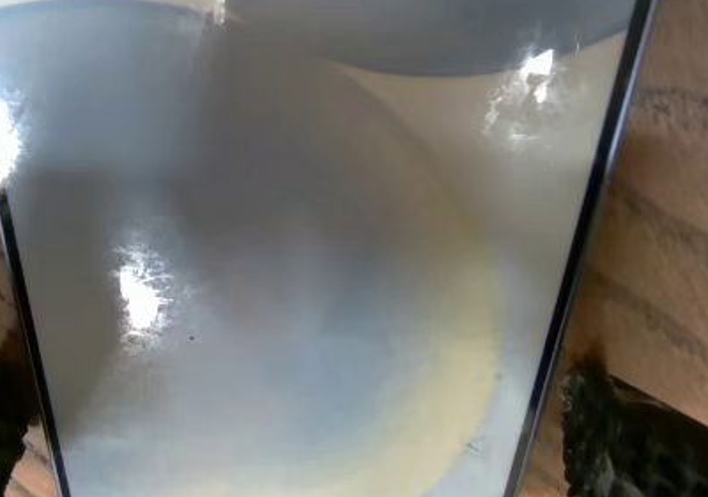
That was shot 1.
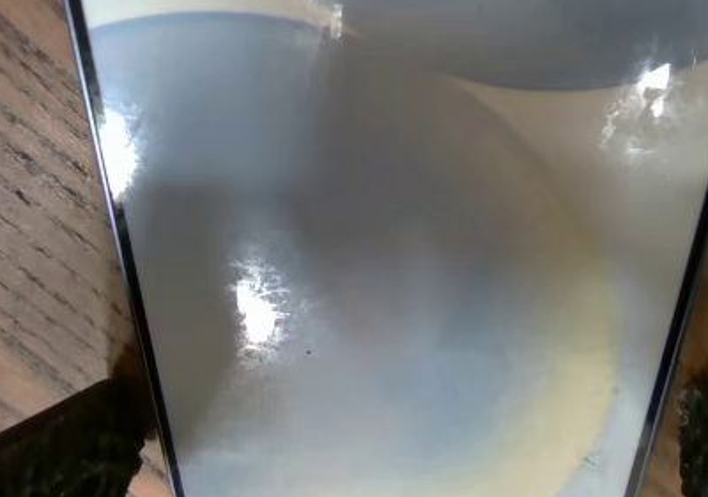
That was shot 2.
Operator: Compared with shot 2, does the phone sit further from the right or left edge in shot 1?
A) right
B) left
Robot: A
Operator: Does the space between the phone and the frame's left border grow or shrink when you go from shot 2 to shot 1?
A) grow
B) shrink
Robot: B
